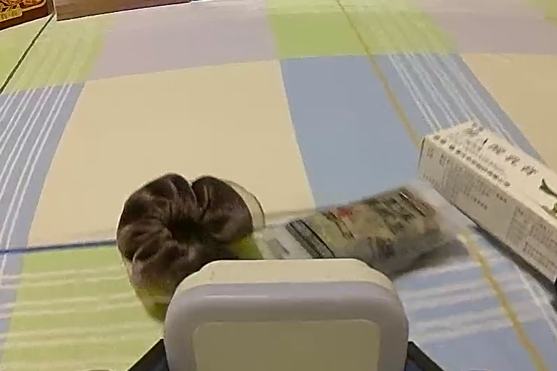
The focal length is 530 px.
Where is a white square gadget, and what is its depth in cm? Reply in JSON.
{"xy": [288, 356], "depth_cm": 12.7}
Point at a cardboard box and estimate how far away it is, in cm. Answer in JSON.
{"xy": [556, 228], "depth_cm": 20.7}
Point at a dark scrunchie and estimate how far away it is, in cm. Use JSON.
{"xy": [177, 225], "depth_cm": 21.2}
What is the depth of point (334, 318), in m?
0.12
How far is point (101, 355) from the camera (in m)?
0.20
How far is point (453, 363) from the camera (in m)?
0.20
